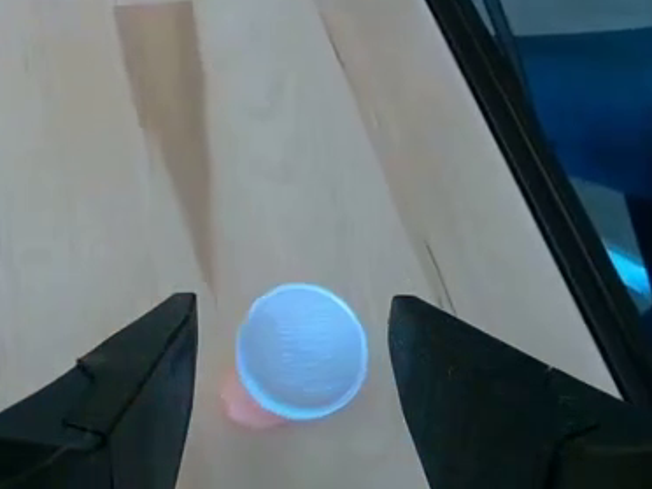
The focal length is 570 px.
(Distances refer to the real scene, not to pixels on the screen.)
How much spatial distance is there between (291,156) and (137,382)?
5.80 inches

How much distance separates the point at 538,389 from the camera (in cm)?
7.3

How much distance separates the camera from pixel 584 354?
0.21 meters

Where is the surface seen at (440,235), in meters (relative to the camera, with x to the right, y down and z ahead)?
(0.040, -0.003, 0.210)

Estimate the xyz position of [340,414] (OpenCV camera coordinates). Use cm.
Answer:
(0.4, 5.1, 17.5)

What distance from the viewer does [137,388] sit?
0.07 m

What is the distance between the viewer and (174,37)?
8.34 inches

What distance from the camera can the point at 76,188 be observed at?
179mm

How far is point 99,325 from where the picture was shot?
165 millimetres

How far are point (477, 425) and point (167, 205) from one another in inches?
5.28

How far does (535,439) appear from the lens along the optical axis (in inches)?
2.66

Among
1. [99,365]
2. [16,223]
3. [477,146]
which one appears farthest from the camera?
[477,146]

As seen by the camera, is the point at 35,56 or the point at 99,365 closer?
the point at 99,365

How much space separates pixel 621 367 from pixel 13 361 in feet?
0.64

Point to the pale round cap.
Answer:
[300, 353]

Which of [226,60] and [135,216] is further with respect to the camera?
[226,60]

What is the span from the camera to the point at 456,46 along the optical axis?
0.25m

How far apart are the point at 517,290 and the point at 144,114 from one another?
0.479ft
